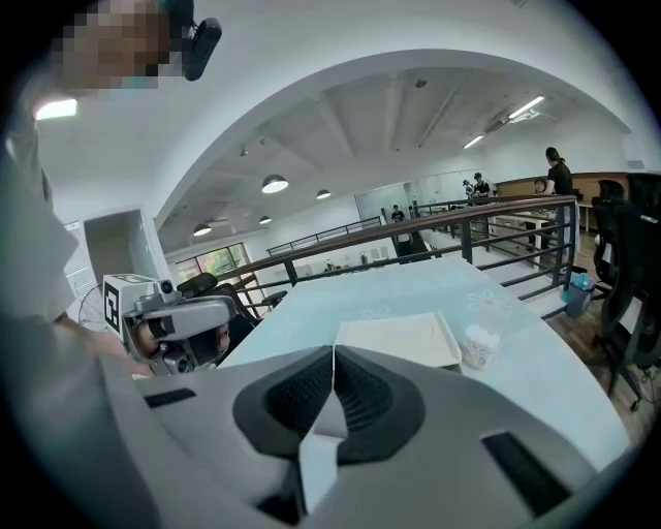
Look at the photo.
What's the depth of point [294, 178] in this frame? Measure in m. 5.53
Which is the more distant of the lid at pixel [398, 338] and point [323, 296]? point [323, 296]
The lid at pixel [398, 338] to point [229, 251], how far? Measure in m. 7.22
Which is at a greater distance from the camera, point [458, 297] or point [229, 251]? point [229, 251]
Need depth of point [370, 147] from the camera. Measure in m. 4.89
Check: point [300, 151] nearer than 8 m to camera? Yes or no? yes
What's the distance from my viewpoint to point [370, 157]? Measure in m. 5.46
